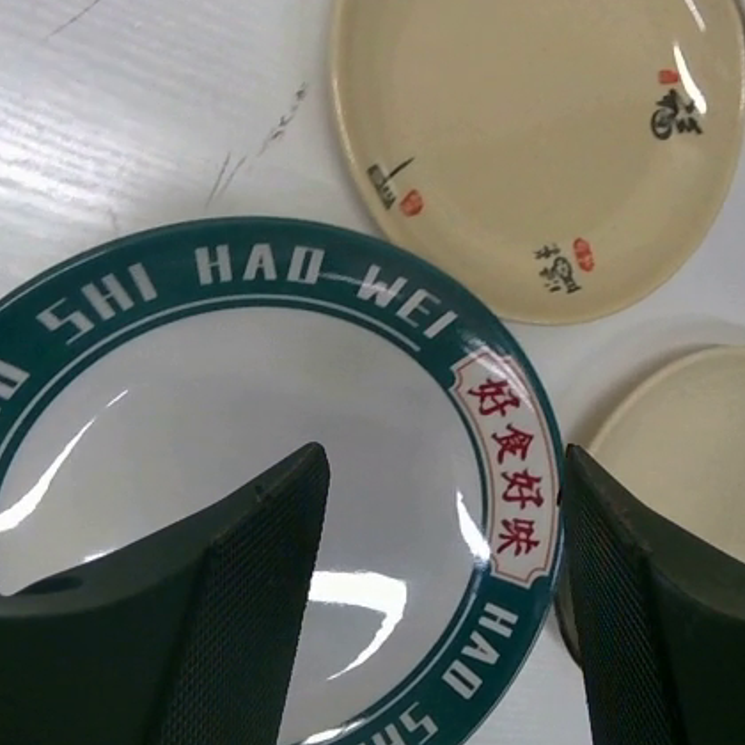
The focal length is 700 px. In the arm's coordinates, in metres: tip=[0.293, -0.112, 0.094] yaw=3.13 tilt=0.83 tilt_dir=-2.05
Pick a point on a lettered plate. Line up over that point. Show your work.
Lettered plate: at (240, 274)
Going straight down, the gripper lands at: (340, 395)
Error right in the picture ≈ -0.030 m
Error up in the picture ≈ 0.039 m
Picture right, in the arm's axes = (cos(yaw), sin(yaw)) = (cos(3.13), sin(3.13)) = (-1.000, 0.012)
Picture up, in the arm's axes = (-sin(yaw), cos(yaw)) = (-0.012, -1.000)
Move = error right * picture right + error up * picture up = -0.030 * (-1.000, 0.012) + 0.039 * (-0.012, -1.000) = (0.030, -0.039) m
Goal = tip + move = (0.293, -0.112) + (0.030, -0.039) = (0.323, -0.151) m
Length of the move = sqrt(0.030^2 + (-0.039)^2) = 0.049 m
Lined up before the move (within 0.02 m)? 0.049 >= 0.02, so no
